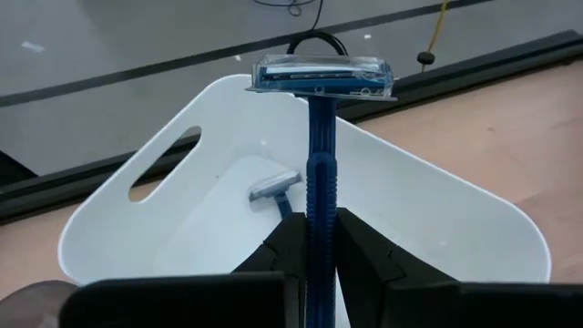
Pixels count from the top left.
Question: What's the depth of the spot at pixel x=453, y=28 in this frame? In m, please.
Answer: approximately 1.75 meters

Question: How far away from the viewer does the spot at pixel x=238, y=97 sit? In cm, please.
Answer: approximately 19 centimeters

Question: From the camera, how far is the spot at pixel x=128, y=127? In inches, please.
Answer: approximately 55 inches

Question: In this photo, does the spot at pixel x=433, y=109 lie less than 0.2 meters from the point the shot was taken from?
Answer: nope

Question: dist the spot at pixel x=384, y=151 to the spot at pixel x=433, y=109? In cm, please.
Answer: approximately 14 centimeters

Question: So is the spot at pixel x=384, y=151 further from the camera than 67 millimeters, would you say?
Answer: yep

